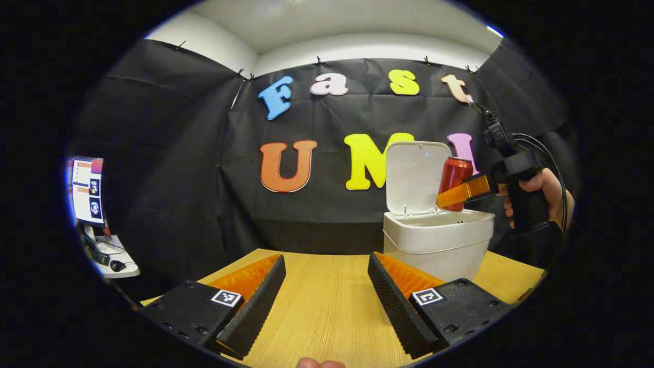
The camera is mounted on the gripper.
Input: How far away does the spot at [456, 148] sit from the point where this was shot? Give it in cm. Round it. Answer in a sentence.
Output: Its depth is about 66 cm.
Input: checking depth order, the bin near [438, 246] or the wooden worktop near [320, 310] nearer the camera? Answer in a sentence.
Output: That would be the bin.
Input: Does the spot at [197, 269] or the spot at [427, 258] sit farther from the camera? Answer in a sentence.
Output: It would be the spot at [197, 269].
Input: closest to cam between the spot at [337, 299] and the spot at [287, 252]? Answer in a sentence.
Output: The spot at [337, 299] is in front.
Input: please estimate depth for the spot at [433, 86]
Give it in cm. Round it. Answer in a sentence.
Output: The camera is 74 cm from the spot at [433, 86].
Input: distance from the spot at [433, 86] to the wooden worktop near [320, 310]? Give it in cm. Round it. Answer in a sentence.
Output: My estimate is 130 cm.
